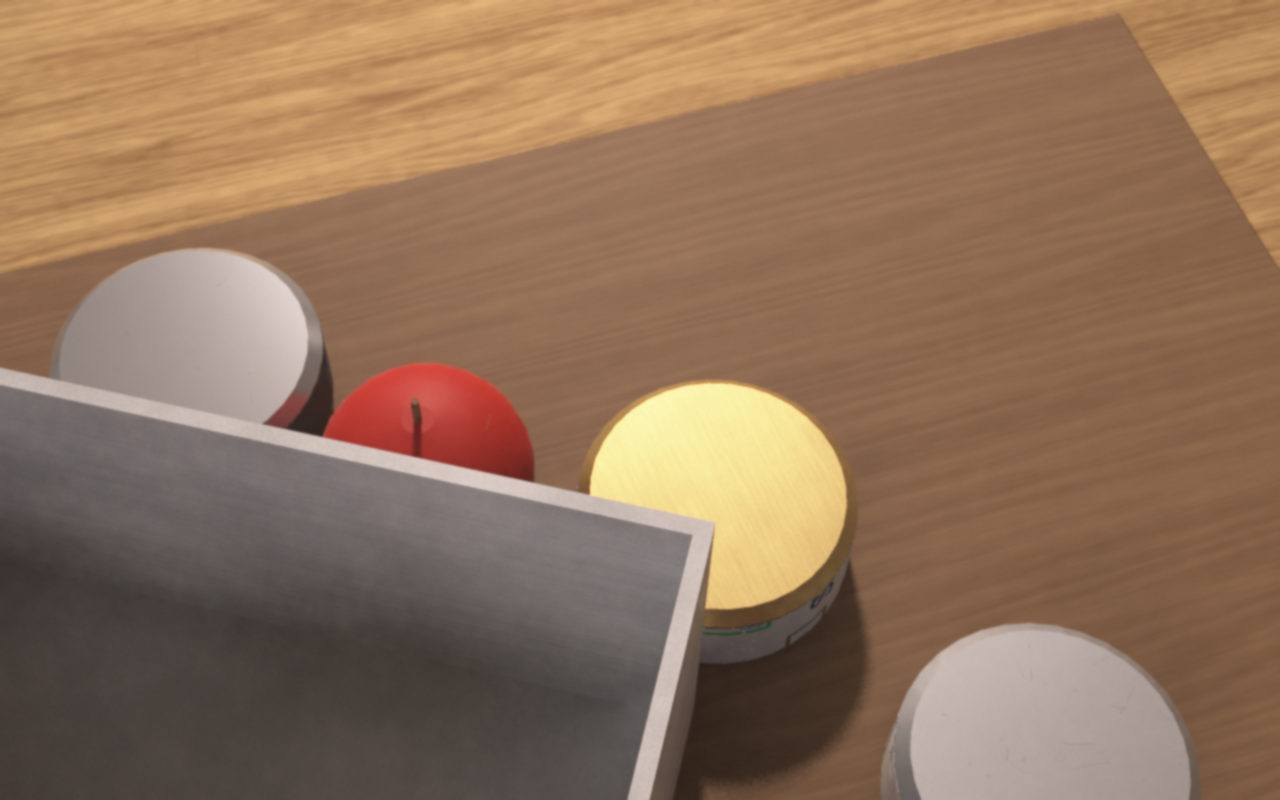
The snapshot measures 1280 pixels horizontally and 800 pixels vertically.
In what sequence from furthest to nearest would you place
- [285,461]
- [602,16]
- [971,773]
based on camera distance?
[602,16] → [971,773] → [285,461]

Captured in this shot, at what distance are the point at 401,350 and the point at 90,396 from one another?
0.536ft

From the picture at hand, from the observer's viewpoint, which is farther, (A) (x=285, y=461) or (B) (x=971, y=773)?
(B) (x=971, y=773)

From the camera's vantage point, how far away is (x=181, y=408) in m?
0.435

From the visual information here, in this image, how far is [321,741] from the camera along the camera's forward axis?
512 mm

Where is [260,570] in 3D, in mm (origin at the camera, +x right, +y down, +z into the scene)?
(-109, 49, 498)

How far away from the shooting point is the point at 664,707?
0.395 meters

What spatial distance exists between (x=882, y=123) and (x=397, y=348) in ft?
0.656

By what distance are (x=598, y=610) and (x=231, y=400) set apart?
14.5cm

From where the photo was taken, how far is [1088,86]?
0.657 meters

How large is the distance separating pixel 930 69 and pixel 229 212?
98.3 cm

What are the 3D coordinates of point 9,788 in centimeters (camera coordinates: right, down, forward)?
(-18.2, 11.2, 50.3)

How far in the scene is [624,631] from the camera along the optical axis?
1.559 feet

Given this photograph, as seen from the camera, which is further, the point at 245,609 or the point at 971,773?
the point at 245,609

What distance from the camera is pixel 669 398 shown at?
21.21 inches

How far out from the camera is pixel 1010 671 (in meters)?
0.493

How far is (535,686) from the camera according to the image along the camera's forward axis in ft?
1.713

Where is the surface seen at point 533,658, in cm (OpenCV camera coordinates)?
(-3.1, 7.5, 50.6)

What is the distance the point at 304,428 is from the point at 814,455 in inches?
6.29

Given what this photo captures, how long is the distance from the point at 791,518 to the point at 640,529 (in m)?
0.105

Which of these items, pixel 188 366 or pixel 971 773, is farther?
pixel 188 366

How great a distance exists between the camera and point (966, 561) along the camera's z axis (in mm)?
550

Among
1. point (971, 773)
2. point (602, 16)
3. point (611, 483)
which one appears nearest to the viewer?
point (971, 773)
